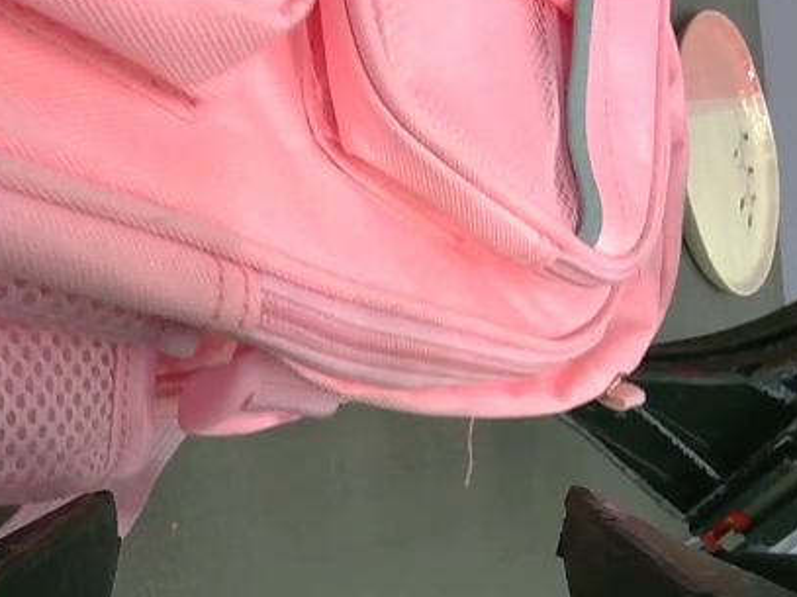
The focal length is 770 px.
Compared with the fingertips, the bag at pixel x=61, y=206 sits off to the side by 4.1 centimetres to the left.
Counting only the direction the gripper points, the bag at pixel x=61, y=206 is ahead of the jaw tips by 1.3 centimetres.
